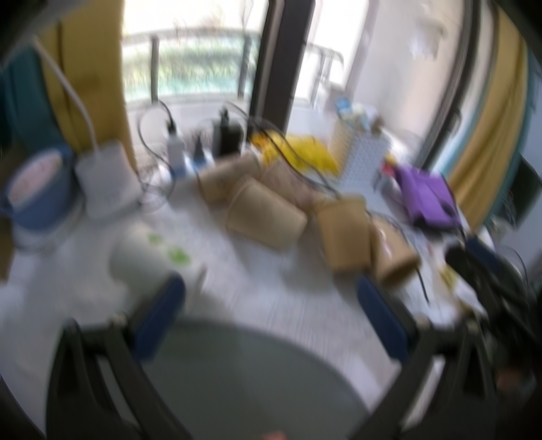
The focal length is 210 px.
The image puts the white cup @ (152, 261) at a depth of 0.159 meters.
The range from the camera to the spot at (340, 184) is 0.384 meters.
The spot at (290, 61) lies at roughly 0.313 meters from the camera.
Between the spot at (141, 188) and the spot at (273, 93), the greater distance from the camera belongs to the spot at (273, 93).
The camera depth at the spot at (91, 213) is 0.231 meters.
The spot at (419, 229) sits 0.317 meters from the camera.
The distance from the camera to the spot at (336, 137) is 0.367 meters.
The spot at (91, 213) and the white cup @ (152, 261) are 0.189 meters apart.
